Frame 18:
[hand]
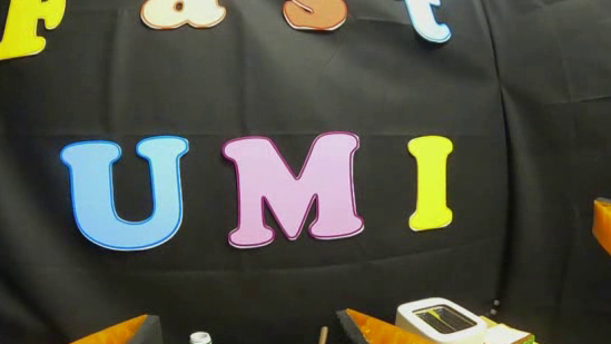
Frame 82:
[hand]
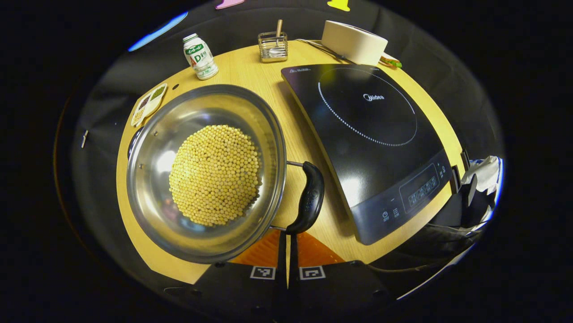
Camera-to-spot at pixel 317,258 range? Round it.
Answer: 8 centimetres
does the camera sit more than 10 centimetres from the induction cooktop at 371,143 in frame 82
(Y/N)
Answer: Y
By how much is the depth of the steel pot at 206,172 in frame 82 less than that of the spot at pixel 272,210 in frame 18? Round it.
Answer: 72 centimetres
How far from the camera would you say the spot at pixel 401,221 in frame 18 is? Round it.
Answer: 100 centimetres
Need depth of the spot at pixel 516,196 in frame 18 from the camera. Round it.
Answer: 107 centimetres
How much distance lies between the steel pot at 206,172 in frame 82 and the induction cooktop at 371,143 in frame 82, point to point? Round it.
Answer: 25 centimetres
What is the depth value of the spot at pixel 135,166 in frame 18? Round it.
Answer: 84 centimetres
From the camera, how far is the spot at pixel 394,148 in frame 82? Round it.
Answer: 17 centimetres
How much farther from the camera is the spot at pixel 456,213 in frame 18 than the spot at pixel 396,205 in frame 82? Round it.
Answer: 90 centimetres
